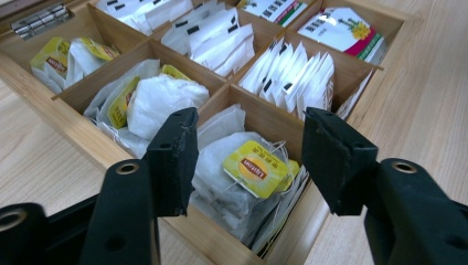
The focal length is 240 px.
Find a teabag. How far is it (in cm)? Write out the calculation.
Location: (165, 95)
Opposite edges: (127, 122), (190, 80)
Size in the image = √((190 - 127)² + (122 - 80)²) = 76 px
True size ≈ 4.6 cm
Distance from the camera = focal length · true size / size in the image = 240 · 4.6 / 76 = 14.5 cm
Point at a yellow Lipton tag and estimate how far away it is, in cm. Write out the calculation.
Location: (252, 166)
Opposite edges: (234, 151), (277, 185)
Size in the image = √((277 - 234)² + (185 - 151)²) = 55 px
True size ≈ 2.8 cm
Distance from the camera = focal length · true size / size in the image = 240 · 2.8 / 55 = 12.2 cm
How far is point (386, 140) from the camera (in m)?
0.211
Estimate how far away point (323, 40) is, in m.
0.180
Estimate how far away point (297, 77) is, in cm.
15.4
